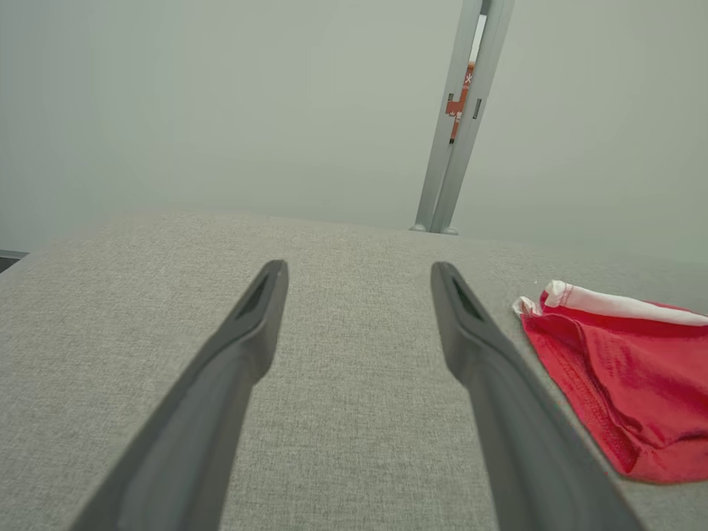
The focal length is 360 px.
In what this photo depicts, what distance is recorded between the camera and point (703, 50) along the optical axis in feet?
1.959

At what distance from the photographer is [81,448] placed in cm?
18.5

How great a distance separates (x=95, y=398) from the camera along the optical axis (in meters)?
0.208

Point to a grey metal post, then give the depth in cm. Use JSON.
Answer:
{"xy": [459, 118], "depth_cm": 65.6}

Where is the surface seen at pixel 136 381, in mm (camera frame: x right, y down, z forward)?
(-135, 72, 220)

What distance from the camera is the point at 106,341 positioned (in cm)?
24.4

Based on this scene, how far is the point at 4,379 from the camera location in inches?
8.34

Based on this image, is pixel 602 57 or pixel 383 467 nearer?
pixel 383 467

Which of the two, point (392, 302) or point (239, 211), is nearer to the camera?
point (392, 302)

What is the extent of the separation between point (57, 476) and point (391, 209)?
2.159 ft

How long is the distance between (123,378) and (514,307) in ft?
0.991

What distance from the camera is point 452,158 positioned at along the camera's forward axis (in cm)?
69.6

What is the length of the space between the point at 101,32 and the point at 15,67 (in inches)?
7.13

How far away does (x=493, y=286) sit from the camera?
0.344 metres

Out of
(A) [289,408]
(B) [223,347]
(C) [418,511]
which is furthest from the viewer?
(A) [289,408]

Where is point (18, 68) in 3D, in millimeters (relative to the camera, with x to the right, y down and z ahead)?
(-596, -351, 590)

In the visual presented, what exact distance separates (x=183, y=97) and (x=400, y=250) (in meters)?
0.513

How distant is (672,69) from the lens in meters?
0.614
